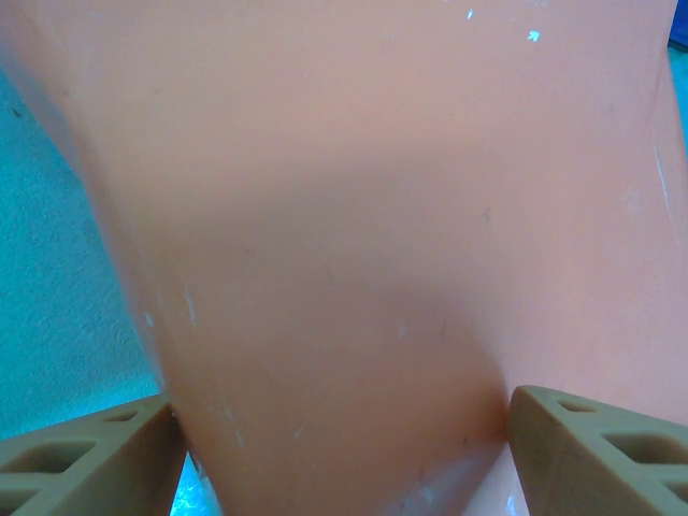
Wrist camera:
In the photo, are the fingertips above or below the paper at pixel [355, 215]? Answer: below
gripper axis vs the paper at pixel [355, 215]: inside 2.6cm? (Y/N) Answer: N
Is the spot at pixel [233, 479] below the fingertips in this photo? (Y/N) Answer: Y
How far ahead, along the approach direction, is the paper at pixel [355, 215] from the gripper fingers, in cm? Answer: ~1.6cm
